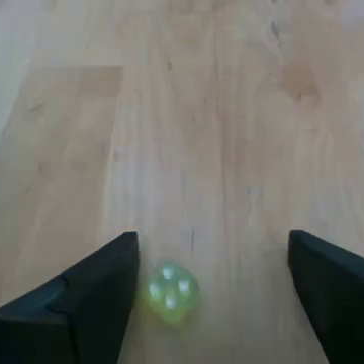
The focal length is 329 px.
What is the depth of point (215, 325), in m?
0.098
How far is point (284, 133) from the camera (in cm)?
13.7
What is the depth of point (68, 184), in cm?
12.6
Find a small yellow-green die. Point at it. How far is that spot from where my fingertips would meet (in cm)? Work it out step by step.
Where the fingertips would meet: pixel (213, 242), depth ~ 11.0 cm
Small yellow-green die: pixel (173, 293), depth ~ 9.2 cm
Ahead = object depth - fingertip depth = 9.2 - 11.0 = -1.8 cm
Right of the fingertips ~ -1.3 cm
Down from the fingertips ~ 1.1 cm
Distance = sqrt(ahead**2 + right**2 + down**2) = sqrt((-1.8)**2 + (-1.3)**2 + 1.1**2) = 2.5 cm
